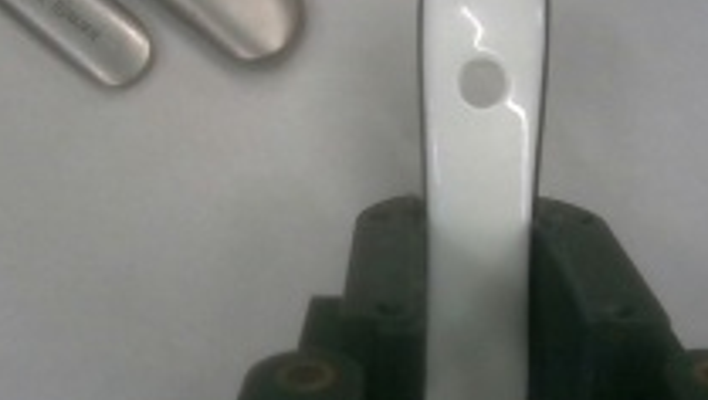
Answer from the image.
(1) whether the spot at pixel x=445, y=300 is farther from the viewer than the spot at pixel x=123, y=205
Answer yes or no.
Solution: no
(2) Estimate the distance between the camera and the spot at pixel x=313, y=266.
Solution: 5.0 in
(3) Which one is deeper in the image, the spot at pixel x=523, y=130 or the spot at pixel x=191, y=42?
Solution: the spot at pixel x=191, y=42
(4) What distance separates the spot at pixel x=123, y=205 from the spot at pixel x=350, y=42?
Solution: 1.9 in
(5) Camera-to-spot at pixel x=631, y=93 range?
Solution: 5.0 in
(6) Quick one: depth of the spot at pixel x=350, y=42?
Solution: 5.1 in
